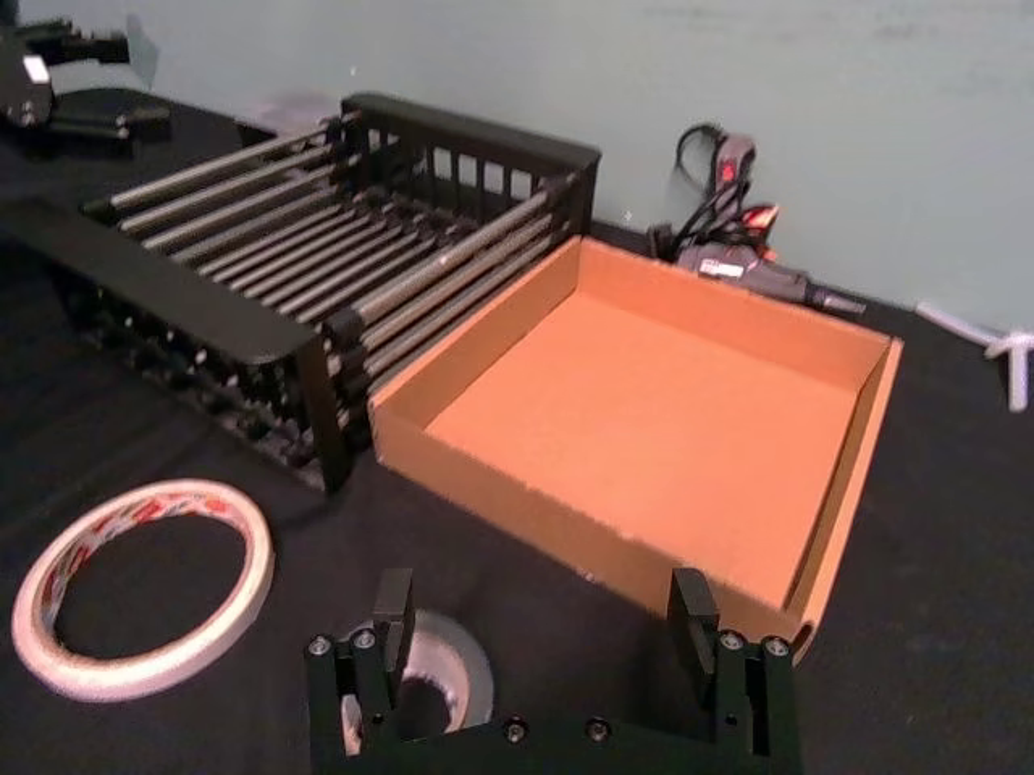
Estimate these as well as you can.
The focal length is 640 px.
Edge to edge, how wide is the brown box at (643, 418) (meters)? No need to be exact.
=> 0.20 meters
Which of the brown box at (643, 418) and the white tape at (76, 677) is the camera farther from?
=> the brown box
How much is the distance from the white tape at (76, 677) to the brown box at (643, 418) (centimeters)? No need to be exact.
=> 27 centimeters
